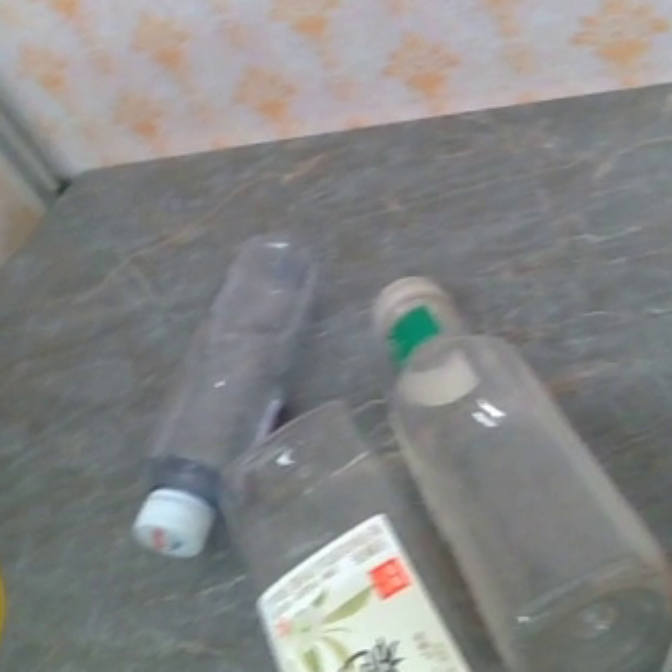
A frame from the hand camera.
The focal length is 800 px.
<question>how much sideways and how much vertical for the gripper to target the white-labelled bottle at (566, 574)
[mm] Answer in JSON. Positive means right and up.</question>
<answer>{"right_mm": 52, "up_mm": -116}</answer>
